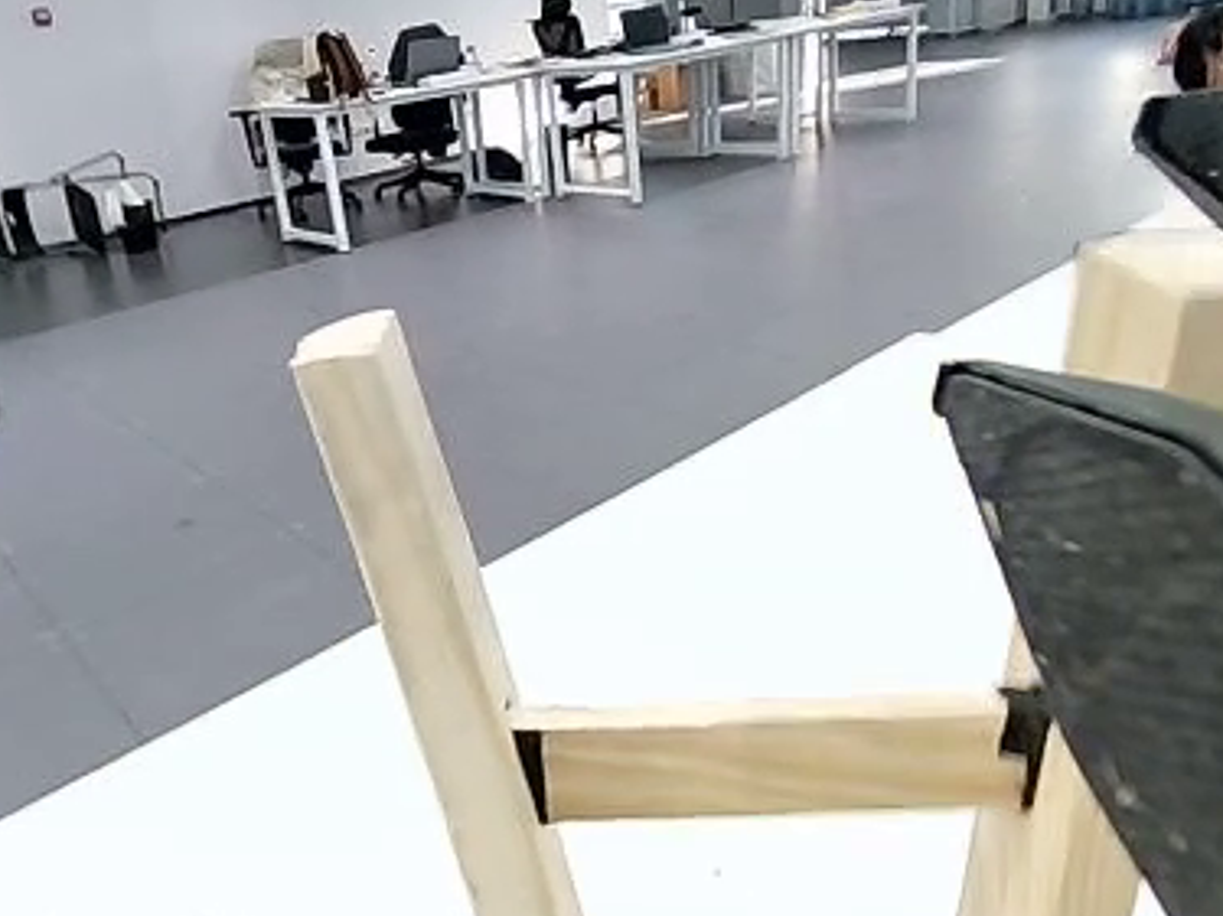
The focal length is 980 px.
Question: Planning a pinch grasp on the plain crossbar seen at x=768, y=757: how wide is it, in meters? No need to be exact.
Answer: 0.02 m, roughly.

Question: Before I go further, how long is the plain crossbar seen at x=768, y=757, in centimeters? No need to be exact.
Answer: Somewhere around 9 cm.

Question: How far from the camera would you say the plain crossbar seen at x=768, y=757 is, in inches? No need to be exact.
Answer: Somewhere near 8 in.

